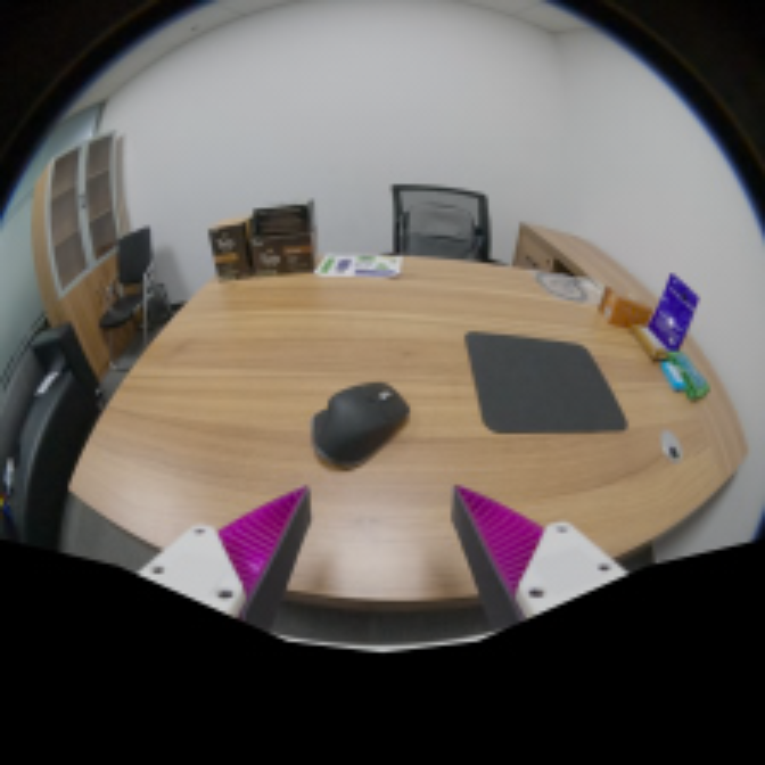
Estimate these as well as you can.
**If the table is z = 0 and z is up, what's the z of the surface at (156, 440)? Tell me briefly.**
It's 0.0 centimetres up.

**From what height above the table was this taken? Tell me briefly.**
It's 27.5 centimetres up.

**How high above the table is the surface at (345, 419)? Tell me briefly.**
It's 4.3 centimetres up.

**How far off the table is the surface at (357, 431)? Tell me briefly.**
It's 3.6 centimetres up.

